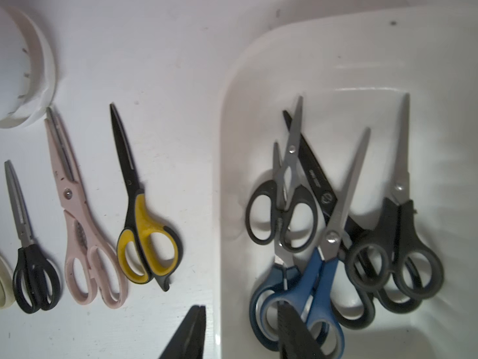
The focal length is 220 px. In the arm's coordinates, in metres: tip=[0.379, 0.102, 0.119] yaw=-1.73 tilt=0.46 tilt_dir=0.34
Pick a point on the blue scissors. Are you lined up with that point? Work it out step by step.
Blue scissors: at (313, 285)
Going straight down, the gripper lands at: (264, 246)
Gap right in the picture ≈ 0.041 m
Gap up in the picture ≈ -0.025 m
Picture right, in the arm's axes = (cos(yaw), sin(yaw)) = (cos(-1.73), sin(-1.73)) = (-0.159, -0.987)
Picture up, in the arm's axes = (-sin(yaw), cos(yaw)) = (0.987, -0.159)
Move = gap right · picture right + gap up · picture up = 0.041 · (-0.159, -0.987) + (-0.025) · (0.987, -0.159) = (-0.031, -0.036) m
Goal = tip + move = (0.379, 0.102) + (-0.031, -0.036) = (0.348, 0.066) m
Distance to move = √((-0.031)² + (-0.036)²) = 0.048 m
Lined up (within 0.02 m)? 0.048 ≥ 0.02, so no
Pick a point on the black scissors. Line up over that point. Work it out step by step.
Black scissors: at (392, 239)
Going straight down, the gripper lands at: (264, 246)
Gap right in the picture ≈ 0.095 m
Gap up in the picture ≈ 0.014 m
Picture right, in the arm's axes = (cos(yaw), sin(yaw)) = (cos(-1.73), sin(-1.73)) = (-0.159, -0.987)
Picture up, in the arm's axes = (-sin(yaw), cos(yaw)) = (0.987, -0.159)
Move = gap right · picture right + gap up · picture up = 0.095 · (-0.159, -0.987) + 0.014 · (0.987, -0.159) = (-0.001, -0.096) m
Goal = tip + move = (0.379, 0.102) + (-0.001, -0.096) = (0.378, 0.006) m
Distance to move = √((-0.001)² + (-0.096)²) = 0.096 m
Already lined up (within 0.02 m)? 0.096 ≥ 0.02, so no
